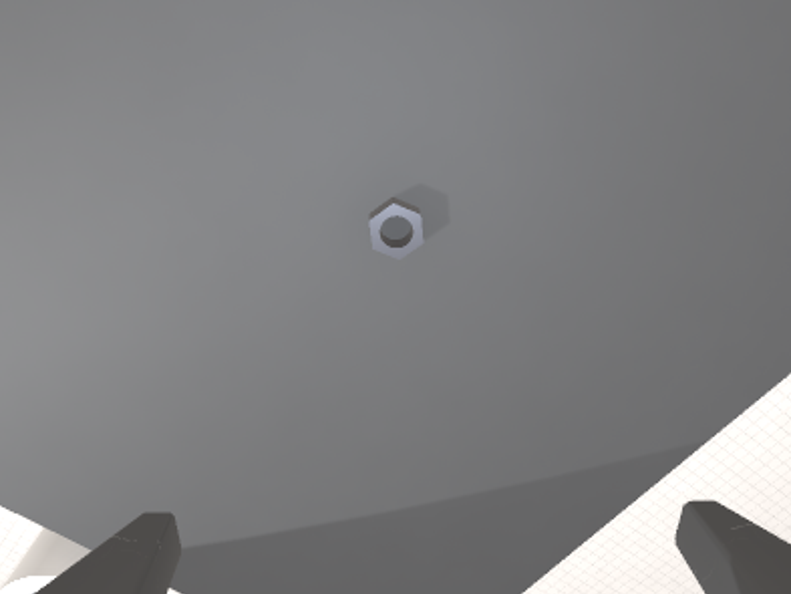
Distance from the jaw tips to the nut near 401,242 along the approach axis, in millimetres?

Around 180 millimetres forward.

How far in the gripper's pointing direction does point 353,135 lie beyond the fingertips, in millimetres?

About 187 millimetres along the axis.

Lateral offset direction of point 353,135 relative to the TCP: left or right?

That's left.

